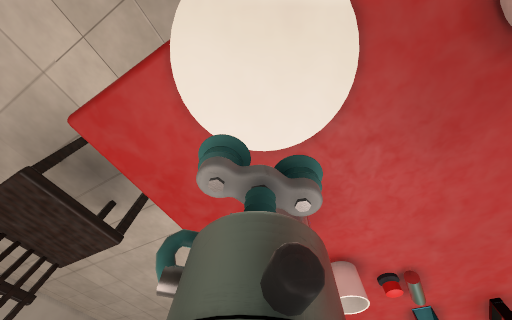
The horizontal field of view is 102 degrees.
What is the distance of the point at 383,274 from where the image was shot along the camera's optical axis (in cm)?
59.2

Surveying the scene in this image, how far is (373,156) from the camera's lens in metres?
0.391

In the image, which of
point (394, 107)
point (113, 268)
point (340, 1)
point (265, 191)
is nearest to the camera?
point (265, 191)

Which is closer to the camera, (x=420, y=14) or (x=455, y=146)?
(x=420, y=14)

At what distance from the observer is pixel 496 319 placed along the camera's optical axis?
684 millimetres

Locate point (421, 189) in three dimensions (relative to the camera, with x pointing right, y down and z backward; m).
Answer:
(0.338, 0.060, -0.428)

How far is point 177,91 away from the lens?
0.342 metres

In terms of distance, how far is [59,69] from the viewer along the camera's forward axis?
41.96 inches

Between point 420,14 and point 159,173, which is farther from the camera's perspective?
point 159,173

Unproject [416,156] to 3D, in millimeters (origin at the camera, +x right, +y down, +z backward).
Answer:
(297, -6, -388)

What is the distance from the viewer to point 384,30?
0.937 ft

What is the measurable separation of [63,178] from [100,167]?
323mm

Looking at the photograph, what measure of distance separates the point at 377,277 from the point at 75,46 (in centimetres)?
155.7

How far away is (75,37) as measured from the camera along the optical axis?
985 millimetres

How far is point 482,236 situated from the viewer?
49.5 centimetres

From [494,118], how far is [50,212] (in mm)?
1447

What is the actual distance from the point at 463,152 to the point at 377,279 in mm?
424

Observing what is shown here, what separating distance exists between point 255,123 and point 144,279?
248.5 cm

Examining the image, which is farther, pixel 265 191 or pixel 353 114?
pixel 353 114

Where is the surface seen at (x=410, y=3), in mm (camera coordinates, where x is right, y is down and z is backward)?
(198, -201, -269)

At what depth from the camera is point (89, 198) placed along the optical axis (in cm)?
155.2

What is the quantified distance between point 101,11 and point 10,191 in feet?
2.799

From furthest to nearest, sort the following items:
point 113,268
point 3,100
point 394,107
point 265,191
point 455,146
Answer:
1. point 113,268
2. point 3,100
3. point 455,146
4. point 394,107
5. point 265,191
